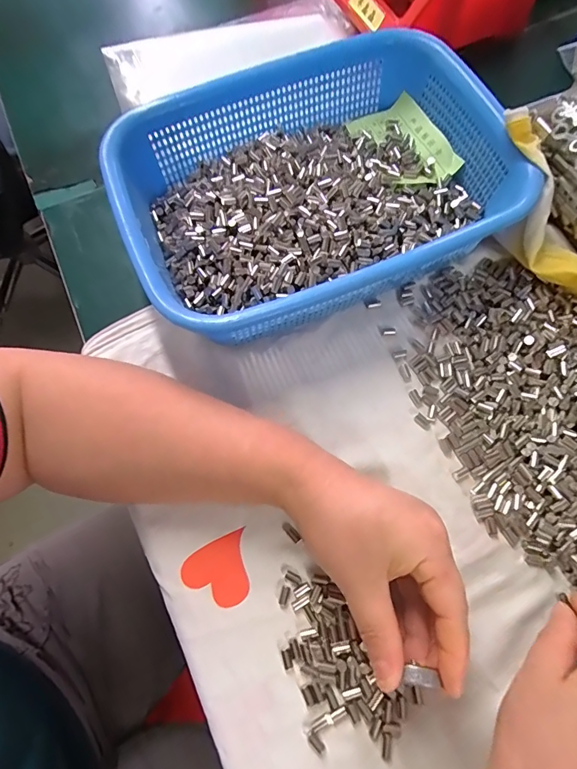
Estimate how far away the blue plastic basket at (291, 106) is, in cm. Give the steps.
Opposite edges: (127, 253), (502, 111)
Actual span: about 31.4 cm
Span in the image = sqrt((502 - 127)^2 + (253 - 111)^2) = 401 px
Focal length: about 420 px
Distance from the camera = focal length * actual span / span in the image = 420 * 31.4 / 401 = 32.9 cm
